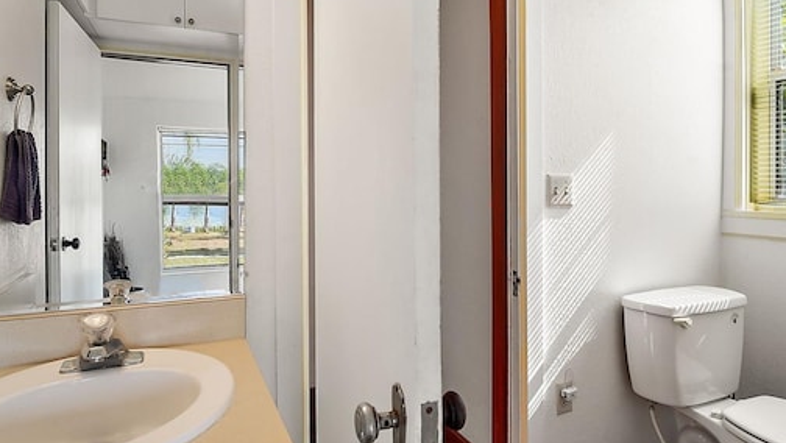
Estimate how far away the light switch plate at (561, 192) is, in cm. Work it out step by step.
Edges: (559, 174), (559, 207)
Real size: about 10.6 cm
Apparent size = 207 - 174 = 33 px
Focal length: about 450 px
Distance = focal length * real size / apparent size = 450 * 10.6 / 33 = 144.5 cm
